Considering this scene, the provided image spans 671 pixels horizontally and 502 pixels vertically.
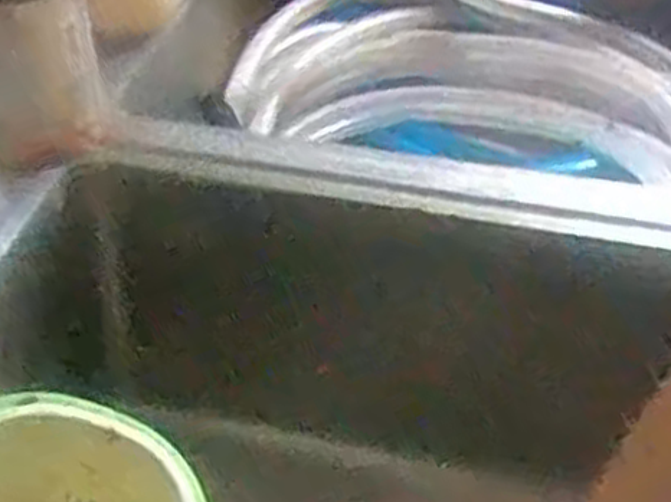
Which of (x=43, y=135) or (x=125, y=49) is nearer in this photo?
(x=43, y=135)

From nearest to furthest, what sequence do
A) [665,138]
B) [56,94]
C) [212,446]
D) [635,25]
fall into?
1. [56,94]
2. [212,446]
3. [665,138]
4. [635,25]

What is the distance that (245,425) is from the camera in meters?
0.601

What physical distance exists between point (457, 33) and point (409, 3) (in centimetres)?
5.3

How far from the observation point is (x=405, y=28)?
37.27 inches

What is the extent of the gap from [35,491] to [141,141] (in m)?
0.184

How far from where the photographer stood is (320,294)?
586 millimetres

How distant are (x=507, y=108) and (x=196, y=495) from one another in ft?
1.729

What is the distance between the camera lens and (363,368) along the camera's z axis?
23.94 inches

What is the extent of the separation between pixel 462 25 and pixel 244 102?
0.782ft

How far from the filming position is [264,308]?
22.78 inches

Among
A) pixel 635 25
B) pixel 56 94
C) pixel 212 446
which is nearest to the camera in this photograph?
pixel 56 94

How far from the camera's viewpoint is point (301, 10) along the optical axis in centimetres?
91.6

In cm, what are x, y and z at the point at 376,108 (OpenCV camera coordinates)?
(3.2, -11.3, 87.8)

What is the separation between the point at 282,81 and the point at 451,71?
0.154m

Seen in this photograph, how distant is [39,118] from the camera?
52.7 centimetres

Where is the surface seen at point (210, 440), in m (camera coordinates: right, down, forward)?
(-0.070, 0.107, 0.598)

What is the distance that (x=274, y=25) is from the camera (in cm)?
89.2

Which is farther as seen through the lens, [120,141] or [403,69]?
[403,69]

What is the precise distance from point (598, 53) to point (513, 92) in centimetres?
8.6

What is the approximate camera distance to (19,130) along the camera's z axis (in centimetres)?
52.5

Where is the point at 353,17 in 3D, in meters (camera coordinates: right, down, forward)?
(0.014, -0.198, 0.938)

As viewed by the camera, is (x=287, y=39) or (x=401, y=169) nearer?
(x=401, y=169)
